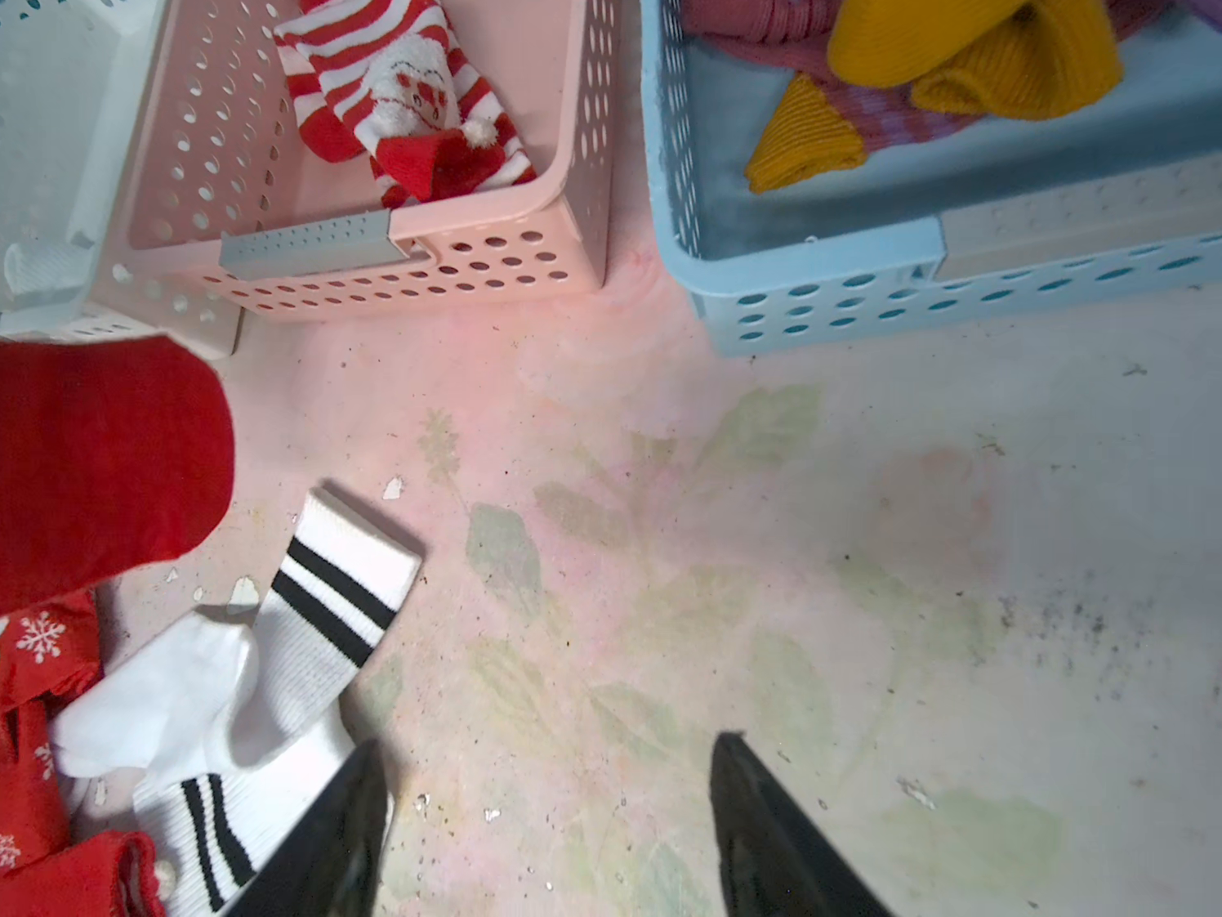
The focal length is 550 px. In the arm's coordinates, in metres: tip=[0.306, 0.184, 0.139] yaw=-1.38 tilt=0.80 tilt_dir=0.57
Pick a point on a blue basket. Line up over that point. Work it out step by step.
Blue basket: at (1150, 193)
Where the gripper would land: (656, 674)
Gap right in the picture ≈ 0.125 m
Gap up in the picture ≈ 0.105 m
Picture right, in the arm's axes = (cos(yaw), sin(yaw)) = (cos(-1.38), sin(-1.38)) = (0.190, -0.982)
Picture up, in the arm's axes = (-sin(yaw), cos(yaw)) = (0.982, 0.190)
Move = gap right · picture right + gap up · picture up = 0.125 · (0.190, -0.982) + 0.105 · (0.982, 0.190) = (0.127, -0.103) m
Goal = tip + move = (0.306, 0.184) + (0.127, -0.103) = (0.433, 0.081) m
Length of the move = √(0.127² + (-0.103)²) = 0.164 m
Lined up already (within 0.02 m)? 0.164 ≥ 0.02, so no
